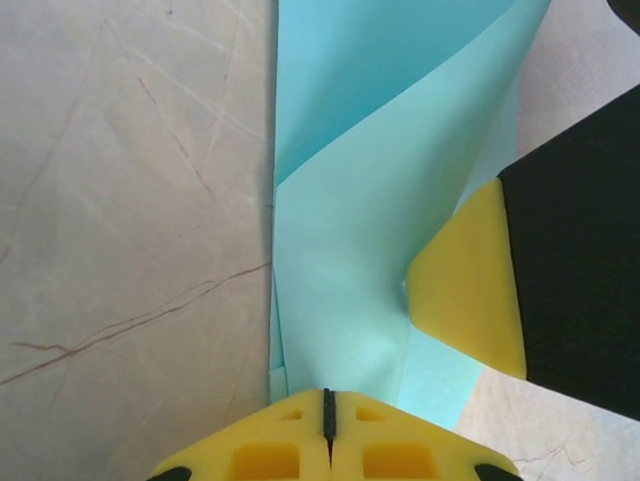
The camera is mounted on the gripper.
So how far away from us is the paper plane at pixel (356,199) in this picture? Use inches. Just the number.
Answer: 4.0
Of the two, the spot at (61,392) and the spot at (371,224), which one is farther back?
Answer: spot at (371,224)
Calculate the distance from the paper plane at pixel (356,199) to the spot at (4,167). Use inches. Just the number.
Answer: 2.6
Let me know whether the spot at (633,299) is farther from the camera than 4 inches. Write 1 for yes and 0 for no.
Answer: 0
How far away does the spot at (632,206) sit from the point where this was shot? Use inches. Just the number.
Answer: 2.5
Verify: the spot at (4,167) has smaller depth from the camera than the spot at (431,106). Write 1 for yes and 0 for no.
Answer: 1
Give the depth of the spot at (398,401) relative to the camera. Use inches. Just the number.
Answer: 4.6
